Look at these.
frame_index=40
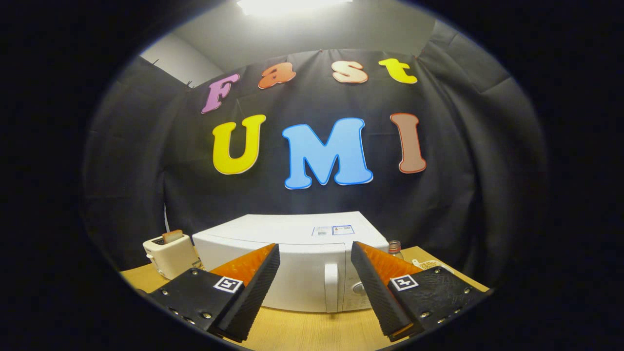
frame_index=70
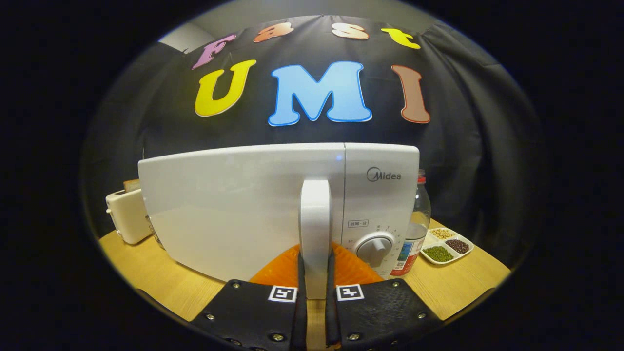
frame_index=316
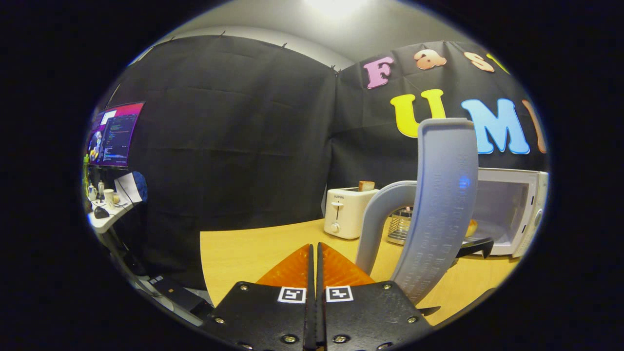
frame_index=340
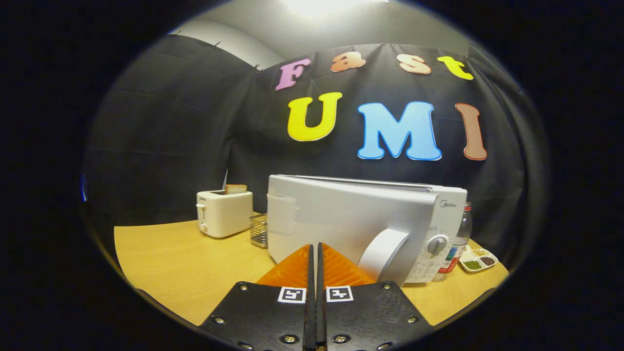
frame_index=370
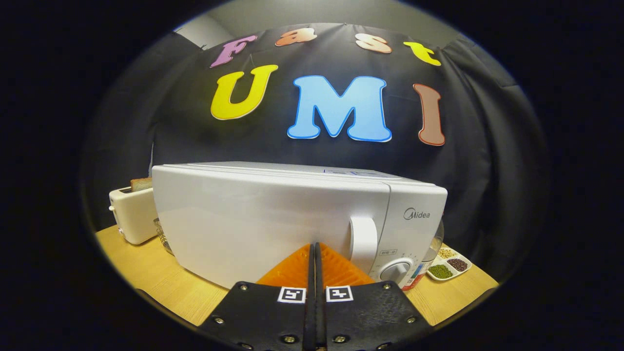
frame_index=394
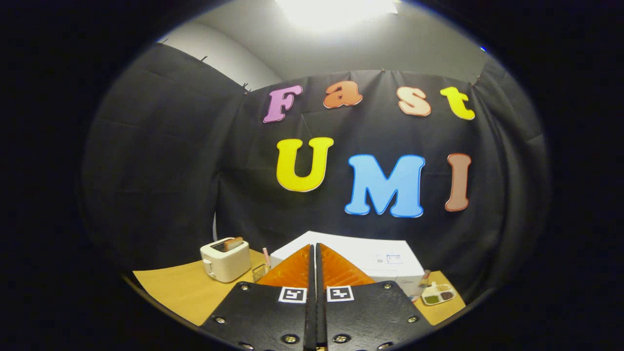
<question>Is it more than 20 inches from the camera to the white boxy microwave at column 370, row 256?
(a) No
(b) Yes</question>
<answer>a</answer>
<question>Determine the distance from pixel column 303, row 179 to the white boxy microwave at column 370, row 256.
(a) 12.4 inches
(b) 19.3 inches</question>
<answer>b</answer>
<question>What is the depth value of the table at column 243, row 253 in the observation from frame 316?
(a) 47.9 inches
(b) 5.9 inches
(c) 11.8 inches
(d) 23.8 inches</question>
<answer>c</answer>
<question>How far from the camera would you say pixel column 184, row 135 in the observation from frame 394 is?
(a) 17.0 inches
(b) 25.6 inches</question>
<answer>b</answer>
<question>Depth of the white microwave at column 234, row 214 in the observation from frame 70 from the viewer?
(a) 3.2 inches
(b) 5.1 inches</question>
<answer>b</answer>
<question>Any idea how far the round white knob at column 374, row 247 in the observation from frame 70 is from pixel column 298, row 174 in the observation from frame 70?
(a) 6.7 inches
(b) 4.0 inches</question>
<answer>b</answer>
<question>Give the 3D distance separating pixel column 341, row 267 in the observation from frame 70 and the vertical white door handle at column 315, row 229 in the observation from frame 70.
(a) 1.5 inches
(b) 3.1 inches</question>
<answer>a</answer>
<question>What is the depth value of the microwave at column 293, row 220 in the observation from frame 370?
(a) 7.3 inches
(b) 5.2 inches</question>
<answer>b</answer>
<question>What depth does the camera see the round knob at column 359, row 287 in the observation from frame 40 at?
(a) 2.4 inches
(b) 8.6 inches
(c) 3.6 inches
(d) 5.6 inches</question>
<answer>b</answer>
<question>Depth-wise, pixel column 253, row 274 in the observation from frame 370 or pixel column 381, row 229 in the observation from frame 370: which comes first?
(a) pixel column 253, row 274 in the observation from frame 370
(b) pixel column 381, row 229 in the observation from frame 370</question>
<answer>b</answer>
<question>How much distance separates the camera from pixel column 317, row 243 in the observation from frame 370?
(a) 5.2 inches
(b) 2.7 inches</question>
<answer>a</answer>
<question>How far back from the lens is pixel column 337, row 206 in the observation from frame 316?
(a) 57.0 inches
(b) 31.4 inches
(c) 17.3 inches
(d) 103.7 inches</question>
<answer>c</answer>
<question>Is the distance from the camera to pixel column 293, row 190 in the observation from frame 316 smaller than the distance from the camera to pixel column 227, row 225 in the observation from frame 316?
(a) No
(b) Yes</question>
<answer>a</answer>
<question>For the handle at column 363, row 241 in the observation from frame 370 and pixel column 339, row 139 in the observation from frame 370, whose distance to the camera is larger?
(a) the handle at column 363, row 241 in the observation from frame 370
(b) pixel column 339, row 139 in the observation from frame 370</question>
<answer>b</answer>
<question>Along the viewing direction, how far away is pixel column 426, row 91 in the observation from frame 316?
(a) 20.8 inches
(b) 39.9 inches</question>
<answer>a</answer>
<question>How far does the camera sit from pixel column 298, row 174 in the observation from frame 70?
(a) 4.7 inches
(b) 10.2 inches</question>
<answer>a</answer>
